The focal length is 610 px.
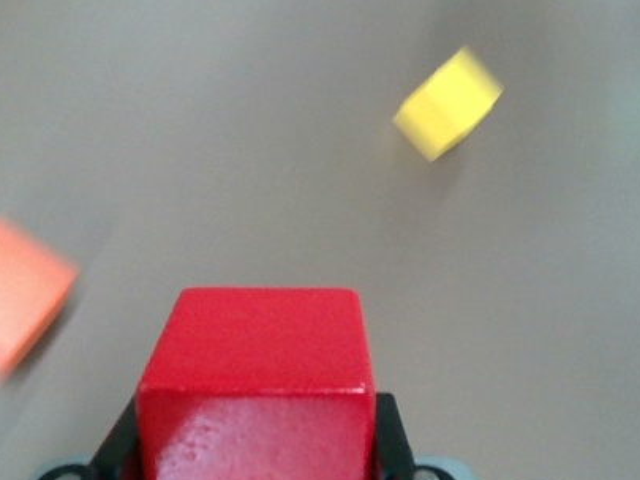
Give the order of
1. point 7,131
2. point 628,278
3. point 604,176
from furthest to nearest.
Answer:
1. point 604,176
2. point 628,278
3. point 7,131

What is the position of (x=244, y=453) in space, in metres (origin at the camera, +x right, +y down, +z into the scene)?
(-0.016, 0.045, 0.131)

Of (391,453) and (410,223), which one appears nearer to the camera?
(391,453)

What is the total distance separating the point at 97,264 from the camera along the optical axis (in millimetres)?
355

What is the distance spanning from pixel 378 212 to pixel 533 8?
13.66 inches

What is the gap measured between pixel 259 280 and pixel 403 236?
0.123 m

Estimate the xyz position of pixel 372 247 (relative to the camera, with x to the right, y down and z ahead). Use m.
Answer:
(0.037, 0.004, 0.445)

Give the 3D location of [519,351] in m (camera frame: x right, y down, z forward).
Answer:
(0.149, 0.083, 0.472)

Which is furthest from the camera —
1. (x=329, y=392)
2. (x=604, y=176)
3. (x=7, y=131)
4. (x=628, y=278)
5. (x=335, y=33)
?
(x=604, y=176)

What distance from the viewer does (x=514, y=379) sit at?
18.13 inches

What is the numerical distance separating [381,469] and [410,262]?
1.099 ft

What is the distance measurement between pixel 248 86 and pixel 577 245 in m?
0.316

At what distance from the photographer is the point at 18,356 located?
0.976 feet

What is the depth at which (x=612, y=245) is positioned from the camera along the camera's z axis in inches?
22.13

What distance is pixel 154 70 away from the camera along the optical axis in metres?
0.415

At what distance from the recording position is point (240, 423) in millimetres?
129

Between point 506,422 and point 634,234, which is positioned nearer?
point 506,422

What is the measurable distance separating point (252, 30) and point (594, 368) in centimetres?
38.0

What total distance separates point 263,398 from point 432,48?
0.483 meters

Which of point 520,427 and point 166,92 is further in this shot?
point 520,427

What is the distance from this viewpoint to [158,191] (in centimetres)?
38.7

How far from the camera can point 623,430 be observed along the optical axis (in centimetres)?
49.0

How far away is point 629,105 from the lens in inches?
25.90
